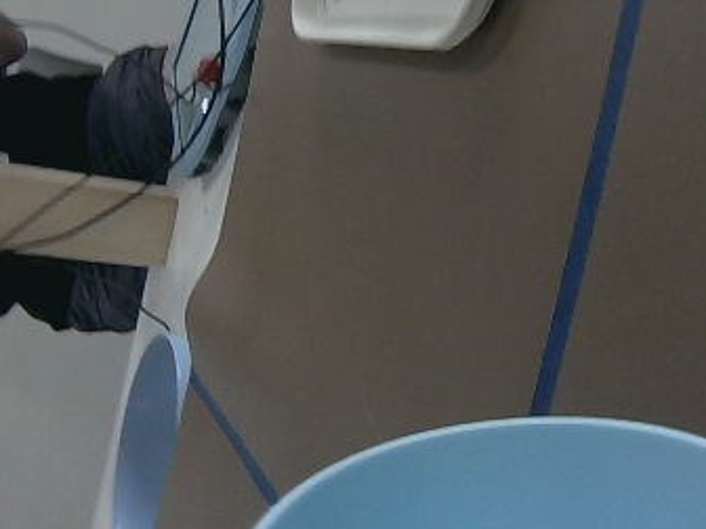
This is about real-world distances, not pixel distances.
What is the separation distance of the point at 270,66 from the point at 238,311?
0.505 feet

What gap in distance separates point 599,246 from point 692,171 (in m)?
0.043

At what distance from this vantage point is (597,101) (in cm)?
29.9

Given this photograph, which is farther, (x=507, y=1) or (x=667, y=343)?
(x=507, y=1)

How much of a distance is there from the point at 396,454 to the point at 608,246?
0.105 metres

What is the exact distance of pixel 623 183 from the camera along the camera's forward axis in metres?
0.282

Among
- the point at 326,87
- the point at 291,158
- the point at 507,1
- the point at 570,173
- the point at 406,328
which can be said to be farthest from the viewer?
the point at 291,158

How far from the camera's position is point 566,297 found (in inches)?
11.91

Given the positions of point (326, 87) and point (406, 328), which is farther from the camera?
point (326, 87)

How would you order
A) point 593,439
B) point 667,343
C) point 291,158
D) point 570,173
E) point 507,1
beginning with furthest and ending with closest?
point 291,158, point 507,1, point 570,173, point 667,343, point 593,439

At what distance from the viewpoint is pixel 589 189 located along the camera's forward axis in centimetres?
29.7

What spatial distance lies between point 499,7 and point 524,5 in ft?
0.063

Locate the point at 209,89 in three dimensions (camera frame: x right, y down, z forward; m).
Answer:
(-0.150, -0.184, 1.039)

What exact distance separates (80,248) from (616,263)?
40.24 inches

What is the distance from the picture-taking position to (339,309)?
467 mm

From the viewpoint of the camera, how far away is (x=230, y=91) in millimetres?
1016

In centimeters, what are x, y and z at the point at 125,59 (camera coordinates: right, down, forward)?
(-35.0, -31.8, 154.7)

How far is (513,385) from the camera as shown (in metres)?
0.323

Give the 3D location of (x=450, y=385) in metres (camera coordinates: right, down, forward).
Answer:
(0.036, 0.045, 0.362)

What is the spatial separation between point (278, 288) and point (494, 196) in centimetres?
22.3

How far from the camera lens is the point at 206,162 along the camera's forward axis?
1104 mm

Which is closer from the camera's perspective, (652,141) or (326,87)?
(652,141)

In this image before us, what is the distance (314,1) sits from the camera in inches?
21.04
